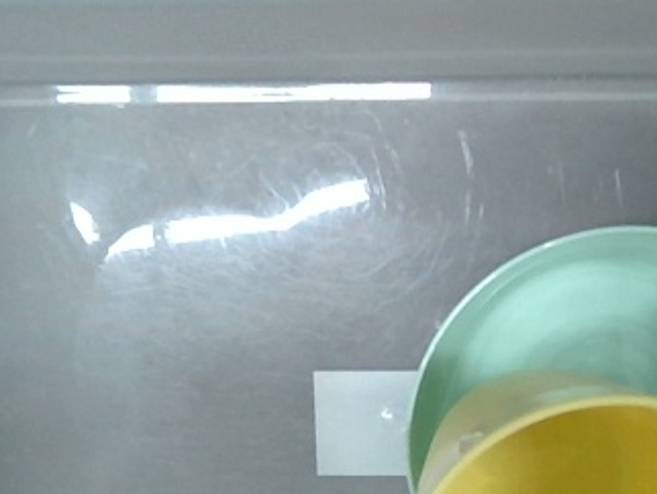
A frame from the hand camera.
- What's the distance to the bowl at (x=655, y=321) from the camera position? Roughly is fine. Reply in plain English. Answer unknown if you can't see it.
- Looking through the camera, the bowl at (x=655, y=321) is about 23 cm away.
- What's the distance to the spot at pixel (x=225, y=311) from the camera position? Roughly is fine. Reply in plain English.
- The camera sees the spot at pixel (x=225, y=311) at a depth of 26 cm.
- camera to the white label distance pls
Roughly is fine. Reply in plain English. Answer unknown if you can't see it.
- The white label has a depth from the camera of 26 cm.
